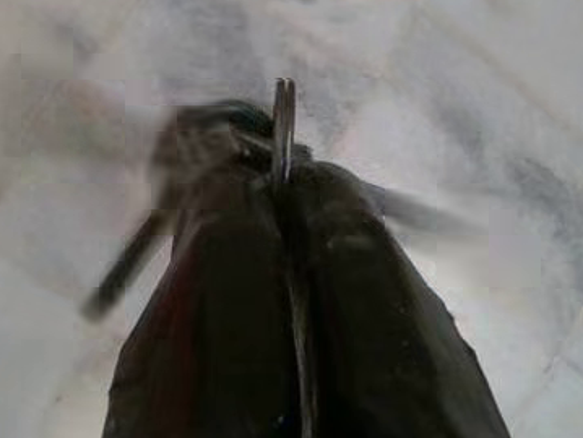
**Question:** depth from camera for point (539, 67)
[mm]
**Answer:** 713 mm

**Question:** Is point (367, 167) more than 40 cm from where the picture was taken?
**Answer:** Yes

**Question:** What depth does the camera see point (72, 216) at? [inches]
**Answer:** 26.4 in

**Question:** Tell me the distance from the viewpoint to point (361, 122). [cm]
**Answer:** 69.7 cm

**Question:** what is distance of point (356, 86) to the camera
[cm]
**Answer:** 69.8 cm

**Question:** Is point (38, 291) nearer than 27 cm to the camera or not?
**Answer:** No

